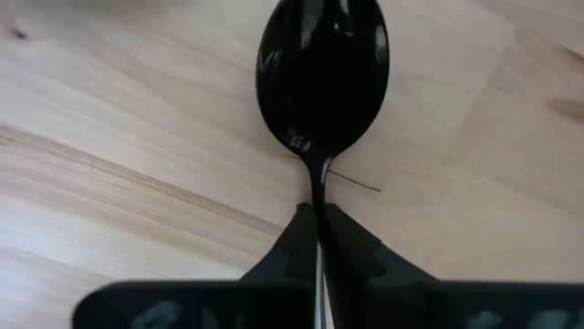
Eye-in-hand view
- Tell me the distance between the camera and the spot at (x=463, y=274). Use mm. Reply in plain English.
- From the look of it, the spot at (x=463, y=274) is 116 mm from the camera.
- How far apart, point to point, are the spot at (x=56, y=179) and the spot at (x=545, y=55) in mm? Reply in plain English.
- In the real scene, the spot at (x=56, y=179) and the spot at (x=545, y=55) are separated by 165 mm, point to point.
- The spot at (x=78, y=227) — depth in mm? Reply in plain English.
- The camera is separated from the spot at (x=78, y=227) by 104 mm.
- What's the camera depth reading for the spot at (x=224, y=83) in mm? Reply in plain English.
- From the viewpoint of this photo, the spot at (x=224, y=83) is 92 mm away.
- How far is the spot at (x=556, y=204) from me, looking through this camera in mm? Reply in plain English.
- The spot at (x=556, y=204) is at a depth of 109 mm.
- the depth at the spot at (x=545, y=55) in mm? Reply in plain English.
- The picture puts the spot at (x=545, y=55) at a depth of 93 mm.
- Report the depth value at the spot at (x=147, y=279). Use mm. Reply in plain English.
- The distance between the lens and the spot at (x=147, y=279) is 111 mm.
